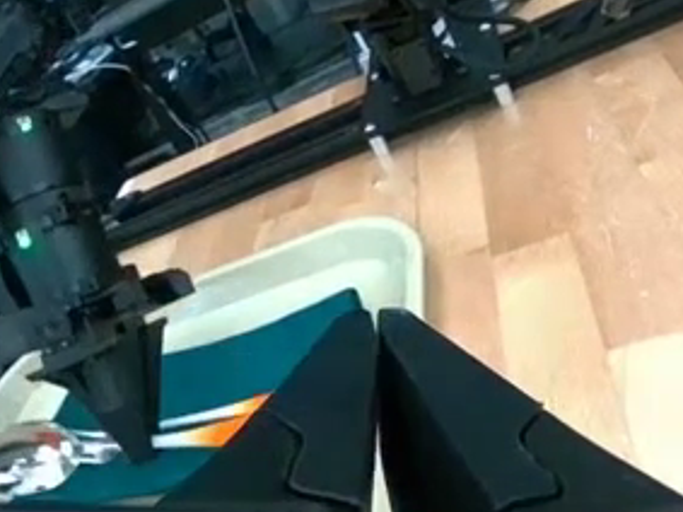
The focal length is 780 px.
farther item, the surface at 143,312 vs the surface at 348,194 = The surface at 348,194.
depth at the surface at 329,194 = 63.9 centimetres.
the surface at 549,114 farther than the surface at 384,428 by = 48.0 centimetres.
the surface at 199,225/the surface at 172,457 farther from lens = The surface at 199,225.
